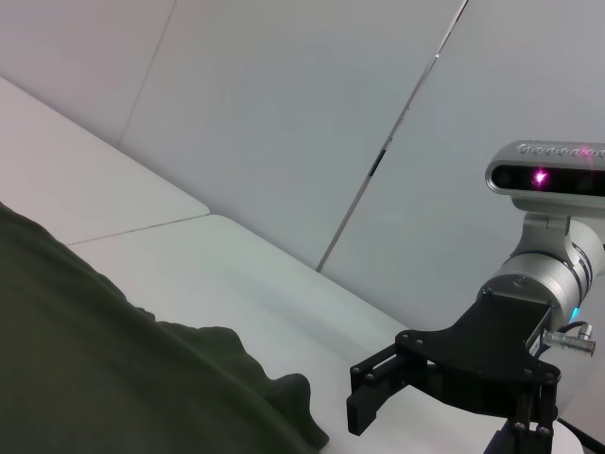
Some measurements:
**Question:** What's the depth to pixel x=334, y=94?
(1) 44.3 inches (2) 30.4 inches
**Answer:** (2)

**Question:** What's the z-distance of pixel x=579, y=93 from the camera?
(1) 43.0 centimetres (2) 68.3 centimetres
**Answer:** (2)

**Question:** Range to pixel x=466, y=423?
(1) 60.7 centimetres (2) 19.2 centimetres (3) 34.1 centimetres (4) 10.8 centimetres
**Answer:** (1)

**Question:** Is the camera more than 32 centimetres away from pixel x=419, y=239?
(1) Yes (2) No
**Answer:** (1)

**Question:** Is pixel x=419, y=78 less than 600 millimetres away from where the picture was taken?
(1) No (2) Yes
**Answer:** (1)

